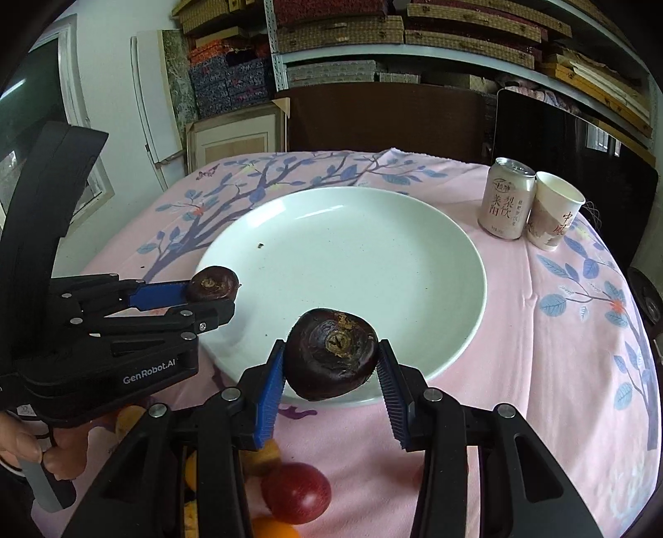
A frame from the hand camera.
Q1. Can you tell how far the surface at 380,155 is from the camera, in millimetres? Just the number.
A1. 438

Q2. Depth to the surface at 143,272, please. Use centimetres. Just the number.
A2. 27.6

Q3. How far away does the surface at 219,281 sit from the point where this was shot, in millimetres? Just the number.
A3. 168

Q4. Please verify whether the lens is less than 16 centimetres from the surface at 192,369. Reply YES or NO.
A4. YES

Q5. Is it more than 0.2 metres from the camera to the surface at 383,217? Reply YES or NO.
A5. YES

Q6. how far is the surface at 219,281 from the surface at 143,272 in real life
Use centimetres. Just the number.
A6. 20.6

